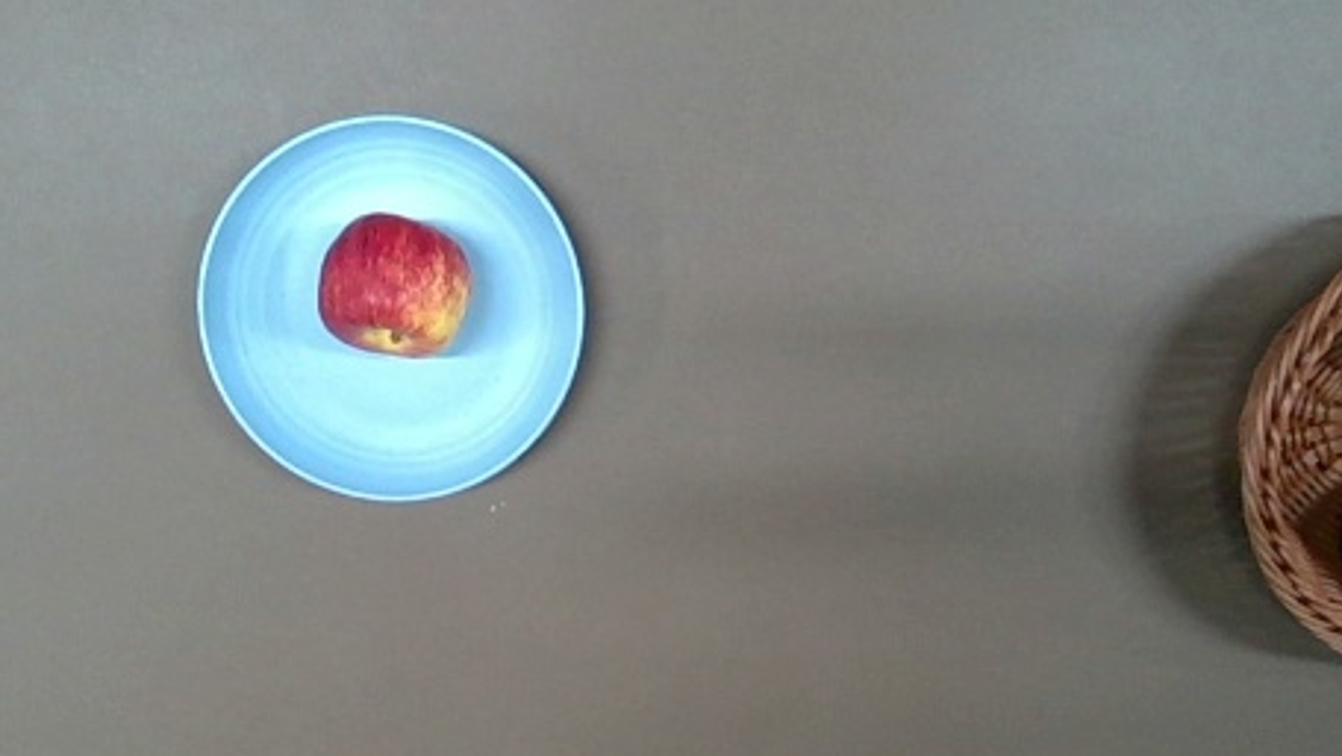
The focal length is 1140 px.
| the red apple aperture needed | 7.1 cm. |
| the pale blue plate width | 20.1 cm. |
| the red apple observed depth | 52.6 cm. |
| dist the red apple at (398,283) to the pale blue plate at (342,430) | 11.7 cm. |
